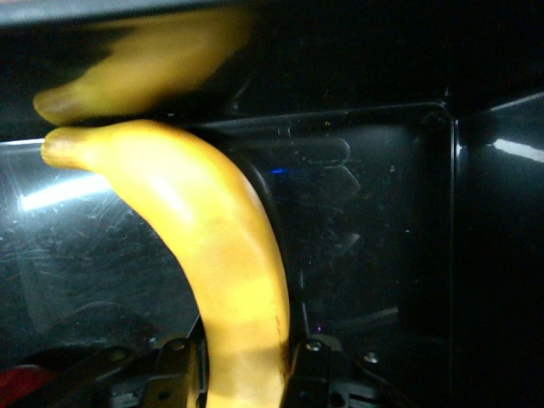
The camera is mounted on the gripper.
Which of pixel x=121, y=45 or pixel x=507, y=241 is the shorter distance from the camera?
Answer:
pixel x=121, y=45
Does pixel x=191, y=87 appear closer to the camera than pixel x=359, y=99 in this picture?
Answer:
Yes
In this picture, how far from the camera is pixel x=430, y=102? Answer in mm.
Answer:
141
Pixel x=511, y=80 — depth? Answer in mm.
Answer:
112
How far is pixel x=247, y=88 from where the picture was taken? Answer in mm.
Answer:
104
